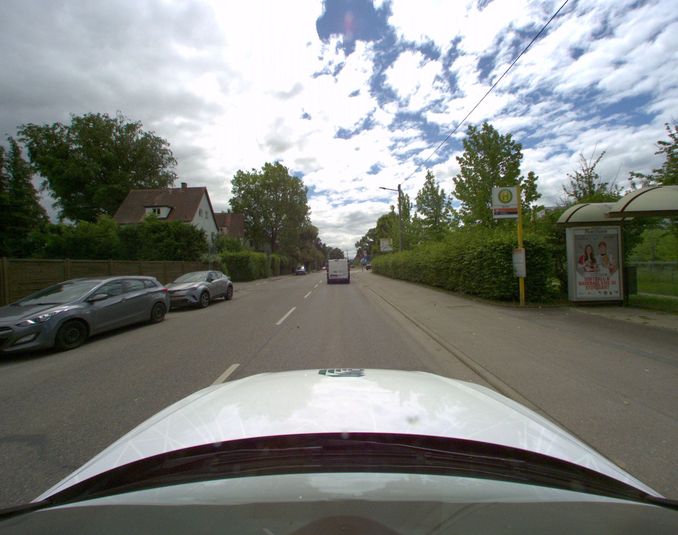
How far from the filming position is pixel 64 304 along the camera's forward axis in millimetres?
5897

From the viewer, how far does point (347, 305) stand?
10.2m

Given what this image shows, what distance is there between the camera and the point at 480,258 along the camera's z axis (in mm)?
9617

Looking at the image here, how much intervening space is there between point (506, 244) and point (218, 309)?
10.1 meters

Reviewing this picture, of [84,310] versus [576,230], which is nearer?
[84,310]

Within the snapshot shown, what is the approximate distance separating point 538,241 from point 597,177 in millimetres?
13784

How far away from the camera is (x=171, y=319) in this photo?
897 cm

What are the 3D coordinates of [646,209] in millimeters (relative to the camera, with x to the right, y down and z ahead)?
(6760, -1265, 6194)

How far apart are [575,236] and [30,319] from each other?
12780 millimetres

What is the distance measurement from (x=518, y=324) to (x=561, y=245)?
3966 mm

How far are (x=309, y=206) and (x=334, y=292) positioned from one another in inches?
1844

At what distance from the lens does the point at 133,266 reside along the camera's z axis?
44.5ft

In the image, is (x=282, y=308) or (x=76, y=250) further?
(x=76, y=250)

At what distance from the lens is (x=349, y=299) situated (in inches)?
466

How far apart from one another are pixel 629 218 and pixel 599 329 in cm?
448

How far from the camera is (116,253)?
20719mm

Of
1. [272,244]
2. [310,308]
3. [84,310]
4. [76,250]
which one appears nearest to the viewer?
[84,310]

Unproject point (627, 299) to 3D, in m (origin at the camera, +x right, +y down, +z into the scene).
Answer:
(7.92, 0.87, 7.77)

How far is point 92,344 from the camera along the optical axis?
6.16 m

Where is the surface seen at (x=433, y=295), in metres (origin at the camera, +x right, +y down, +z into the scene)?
(3.98, 1.14, 11.96)

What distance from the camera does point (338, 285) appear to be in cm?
1982

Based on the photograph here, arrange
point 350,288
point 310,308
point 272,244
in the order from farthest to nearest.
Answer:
point 272,244
point 350,288
point 310,308
